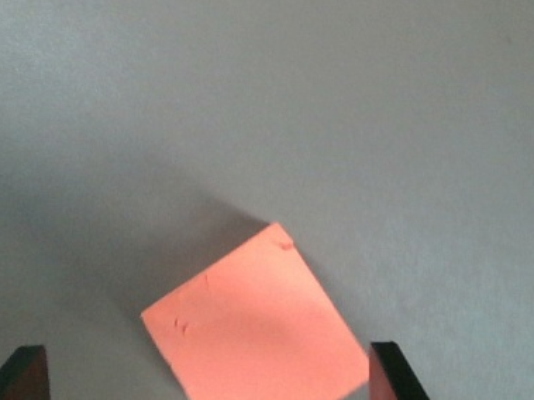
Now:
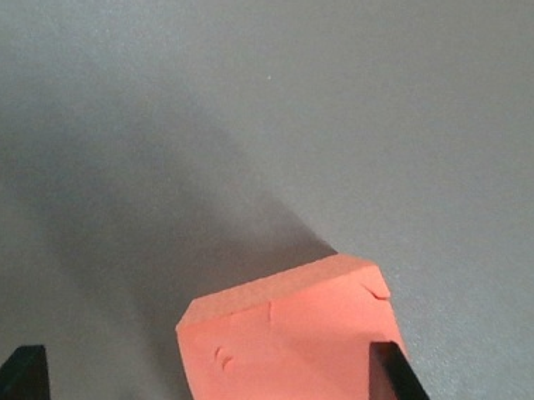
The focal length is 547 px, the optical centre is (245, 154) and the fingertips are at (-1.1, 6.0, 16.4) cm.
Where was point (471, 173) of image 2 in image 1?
[361, 129]
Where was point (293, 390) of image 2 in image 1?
[241, 335]
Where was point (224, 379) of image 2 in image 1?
[186, 341]
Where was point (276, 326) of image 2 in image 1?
[215, 290]
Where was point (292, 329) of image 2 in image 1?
[228, 290]
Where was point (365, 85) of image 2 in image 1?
[257, 83]
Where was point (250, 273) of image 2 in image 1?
[199, 259]
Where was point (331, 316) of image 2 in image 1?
[257, 272]
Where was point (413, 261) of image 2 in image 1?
[335, 213]
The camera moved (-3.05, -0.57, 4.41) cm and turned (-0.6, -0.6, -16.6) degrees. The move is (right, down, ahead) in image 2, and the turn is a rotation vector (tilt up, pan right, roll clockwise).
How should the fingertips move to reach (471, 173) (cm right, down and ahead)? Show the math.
Same point in image 1: (361, 129)
Lens distortion: small
With the camera's turn undone = (361, 129) rotated by (0.6, 0.6, 16.6) degrees = (370, 158)
Disparity in x = 370 − 471 = -101 px
Pixels from centre = 370 − 245 = 125 px
Depth = (focal length × move right − pixels from centre × move ahead) / disparity = (547 × (-3.05) − 125 × 4.41) / (-101) = (-1668.35 − 551.25) / (-101) = -2219.6 / (-101) = 22.0 cm
Right of the camera = (x − centre x) × depth / focal length = (471 − 245) × 22.0 / 547 = 9.1 cm
Down from the camera = (y − centre y) × depth / focal length = (173 − 154) × 22.0 / 547 = 0.8 cm
From the fingertips = (right, down, depth) − fingertips = (9.1, 0.8, 22.0) − (-1.1, 6.0, 16.4) = (10.2, -5.2, 5.6) cm
Between the fingers? no
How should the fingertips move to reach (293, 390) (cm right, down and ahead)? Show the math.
Same point in image 1: (241, 335)
Lens distortion: small
With the camera's turn undone = (241, 335) rotated by (0.6, 0.6, 16.6) degrees = (196, 321)
Disparity in x = 196 − 293 = -97 px
Pixels from centre = 196 − 245 = -49 px
Depth = (focal length × move right − pixels from centre × move ahead) / disparity = (547 × (-3.05) − (-49) × 4.41) / (-97) = (-1668.35 − (-216.09)) / (-97) = -1452.26 / (-97) = 15.0 cm
Right of the camera = (x − centre x) × depth / focal length = (293 − 245) × 15.0 / 547 = 1.3 cm
Down from the camera = (y − centre y) × depth / focal length = (390 − 154) × 15.0 / 547 = 6.5 cm
From the fingertips = (right, down, depth) − fingertips = (1.3, 6.5, 15.0) − (-1.1, 6.0, 16.4) = (2.4, 0.5, -1.4) cm
Between the fingers? maybe
